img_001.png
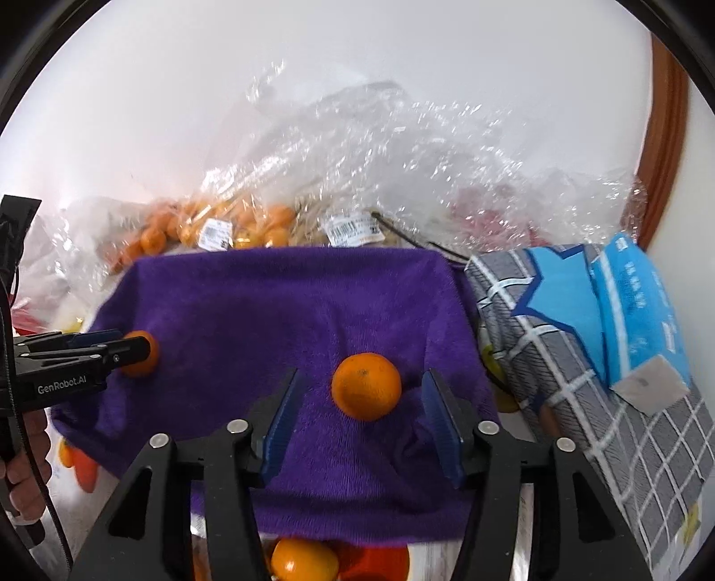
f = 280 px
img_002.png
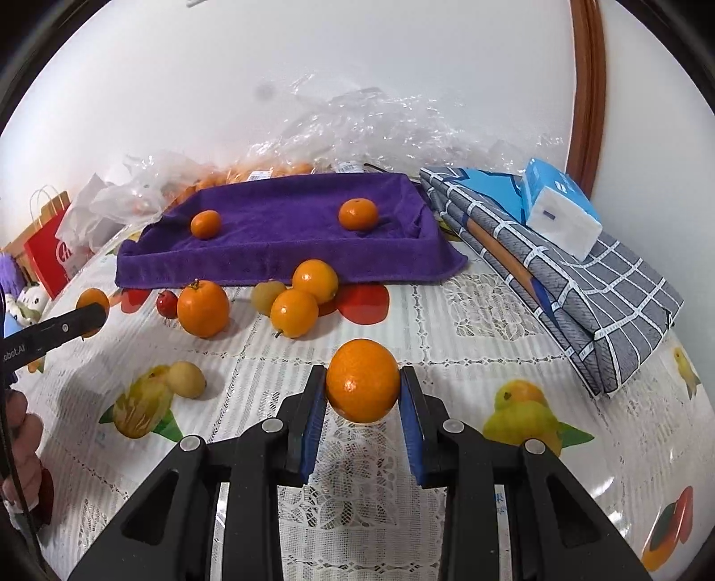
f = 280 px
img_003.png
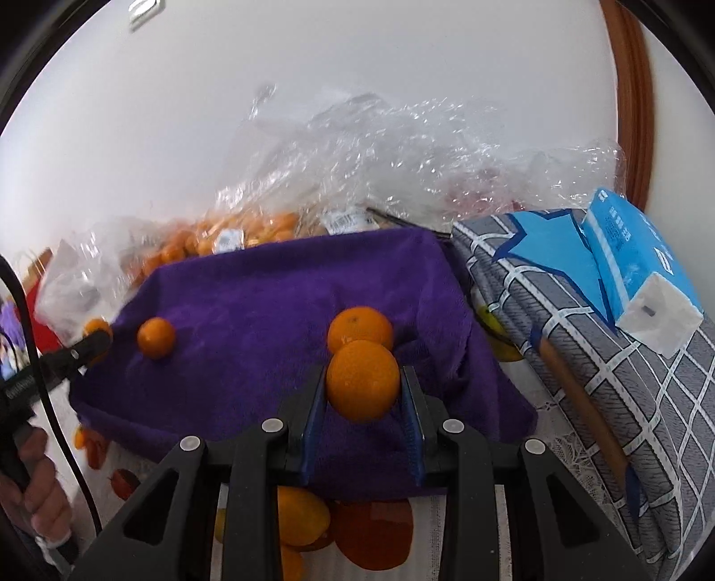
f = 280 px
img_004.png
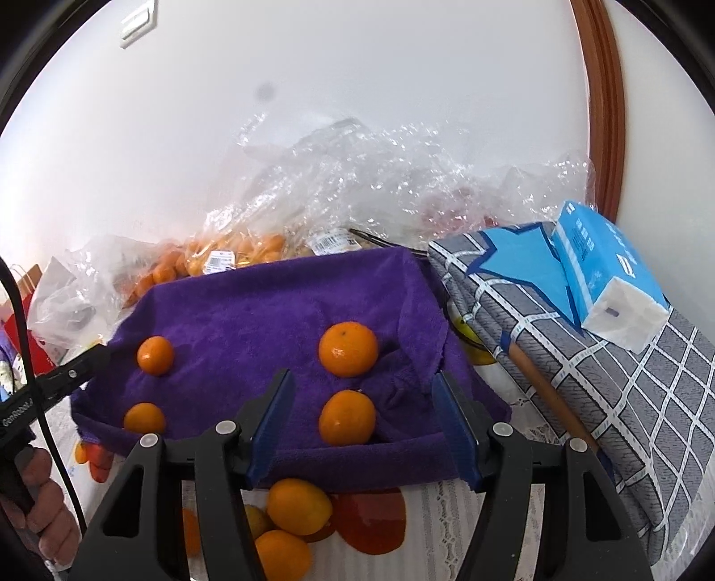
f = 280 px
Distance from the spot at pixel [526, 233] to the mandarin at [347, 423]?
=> Roughly 267 mm.
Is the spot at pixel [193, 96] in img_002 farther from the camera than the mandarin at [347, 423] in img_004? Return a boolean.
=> True
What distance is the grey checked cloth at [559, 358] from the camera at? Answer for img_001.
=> Roughly 139 mm.
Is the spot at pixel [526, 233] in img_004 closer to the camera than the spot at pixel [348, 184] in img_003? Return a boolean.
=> True
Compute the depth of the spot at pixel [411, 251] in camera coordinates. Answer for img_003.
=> Roughly 239 mm.
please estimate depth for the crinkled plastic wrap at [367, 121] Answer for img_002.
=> Roughly 412 mm.
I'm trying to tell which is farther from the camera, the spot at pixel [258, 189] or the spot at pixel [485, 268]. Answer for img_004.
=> The spot at pixel [258, 189].
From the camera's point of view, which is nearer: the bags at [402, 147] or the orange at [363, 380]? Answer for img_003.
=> The orange.
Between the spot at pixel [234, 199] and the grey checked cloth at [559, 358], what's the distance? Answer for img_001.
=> Roughly 360 mm.
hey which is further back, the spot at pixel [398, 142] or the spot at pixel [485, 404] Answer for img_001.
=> The spot at pixel [398, 142].
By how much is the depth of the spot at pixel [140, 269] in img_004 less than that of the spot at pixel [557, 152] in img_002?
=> 106 mm.
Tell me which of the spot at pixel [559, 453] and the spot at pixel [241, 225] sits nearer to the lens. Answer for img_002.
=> The spot at pixel [559, 453].
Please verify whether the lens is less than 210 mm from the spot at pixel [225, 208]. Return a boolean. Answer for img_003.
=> False
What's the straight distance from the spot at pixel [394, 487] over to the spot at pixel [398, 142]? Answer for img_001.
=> Roughly 320 mm.
